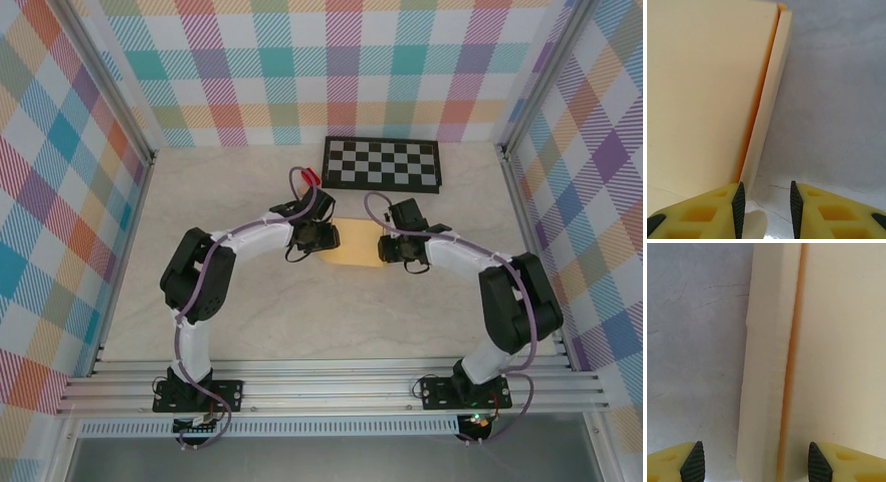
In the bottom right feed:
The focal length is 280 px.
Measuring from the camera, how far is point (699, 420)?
125 mm

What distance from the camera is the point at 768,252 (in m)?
0.102

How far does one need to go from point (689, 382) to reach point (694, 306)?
0.033 metres

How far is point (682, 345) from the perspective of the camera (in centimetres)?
11.8

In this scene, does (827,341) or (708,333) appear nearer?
(827,341)

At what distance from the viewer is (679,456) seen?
0.254ft

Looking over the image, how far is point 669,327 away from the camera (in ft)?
0.377

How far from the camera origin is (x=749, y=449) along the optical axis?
0.111m

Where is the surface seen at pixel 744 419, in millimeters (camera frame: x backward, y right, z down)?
(-120, -9, 24)

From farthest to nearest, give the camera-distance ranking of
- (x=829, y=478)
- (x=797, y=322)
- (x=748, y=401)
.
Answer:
(x=748, y=401), (x=797, y=322), (x=829, y=478)

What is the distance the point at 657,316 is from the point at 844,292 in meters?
0.074

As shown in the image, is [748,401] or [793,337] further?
[748,401]

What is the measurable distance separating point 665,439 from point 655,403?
17mm

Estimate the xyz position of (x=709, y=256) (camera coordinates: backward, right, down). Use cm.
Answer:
(-11.7, -2.4, -4.5)

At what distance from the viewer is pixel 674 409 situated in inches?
4.75

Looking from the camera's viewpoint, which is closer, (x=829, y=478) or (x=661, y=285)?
(x=829, y=478)

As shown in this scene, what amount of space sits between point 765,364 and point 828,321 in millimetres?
26

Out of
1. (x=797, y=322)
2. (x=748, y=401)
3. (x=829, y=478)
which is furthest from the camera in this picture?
(x=748, y=401)

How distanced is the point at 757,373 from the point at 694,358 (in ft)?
0.105

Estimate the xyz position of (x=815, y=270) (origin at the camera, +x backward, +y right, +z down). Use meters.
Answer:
(-0.093, 0.017, -0.031)

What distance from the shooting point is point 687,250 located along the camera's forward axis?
11.3cm

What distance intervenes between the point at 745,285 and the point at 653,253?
0.041 m

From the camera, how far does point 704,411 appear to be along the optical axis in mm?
126
